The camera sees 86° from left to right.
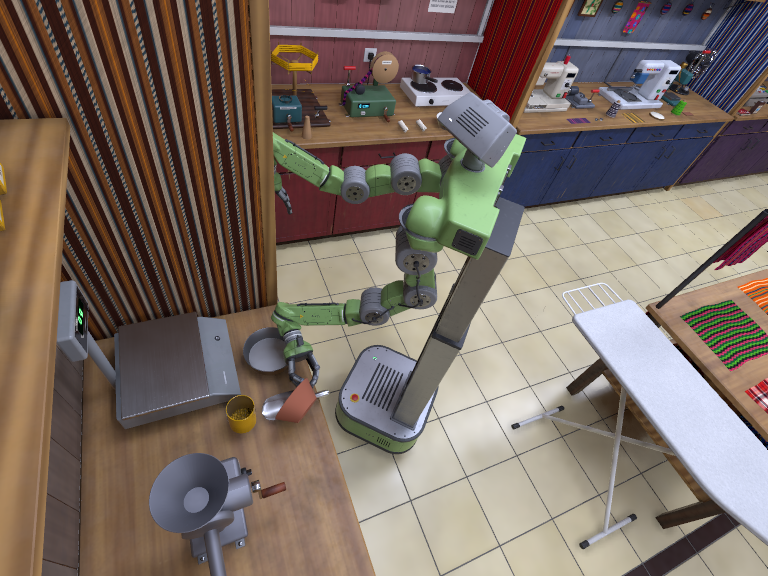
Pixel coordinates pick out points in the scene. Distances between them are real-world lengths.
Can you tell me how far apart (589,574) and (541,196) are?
2.723 metres

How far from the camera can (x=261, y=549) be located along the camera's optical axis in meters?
1.096

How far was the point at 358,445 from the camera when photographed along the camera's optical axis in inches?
85.25

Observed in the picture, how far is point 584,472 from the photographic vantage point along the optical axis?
229.4cm

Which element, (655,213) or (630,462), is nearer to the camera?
(630,462)

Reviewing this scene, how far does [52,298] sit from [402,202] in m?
2.557

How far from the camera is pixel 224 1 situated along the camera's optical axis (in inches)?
31.88

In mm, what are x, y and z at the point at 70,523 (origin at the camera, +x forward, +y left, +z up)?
(1015, 768, -577)

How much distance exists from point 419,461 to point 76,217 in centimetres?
183.7

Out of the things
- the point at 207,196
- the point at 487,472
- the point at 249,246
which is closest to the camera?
the point at 207,196

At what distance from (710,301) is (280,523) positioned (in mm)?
2204

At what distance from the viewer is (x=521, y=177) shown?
3292 millimetres

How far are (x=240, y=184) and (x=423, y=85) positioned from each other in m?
2.142

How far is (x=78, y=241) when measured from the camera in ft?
3.565

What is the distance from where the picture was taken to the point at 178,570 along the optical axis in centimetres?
103.8

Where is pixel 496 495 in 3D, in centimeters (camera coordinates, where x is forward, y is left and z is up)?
(213.0, -57.8, -106.7)

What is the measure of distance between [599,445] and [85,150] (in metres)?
2.719

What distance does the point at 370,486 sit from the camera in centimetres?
205.0

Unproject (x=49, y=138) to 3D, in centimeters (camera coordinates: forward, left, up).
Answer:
(80.4, 64.9, 29.0)

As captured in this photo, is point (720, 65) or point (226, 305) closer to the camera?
point (226, 305)

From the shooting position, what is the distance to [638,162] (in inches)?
148.29

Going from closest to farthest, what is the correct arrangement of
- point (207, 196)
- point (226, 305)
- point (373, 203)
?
point (207, 196) → point (226, 305) → point (373, 203)
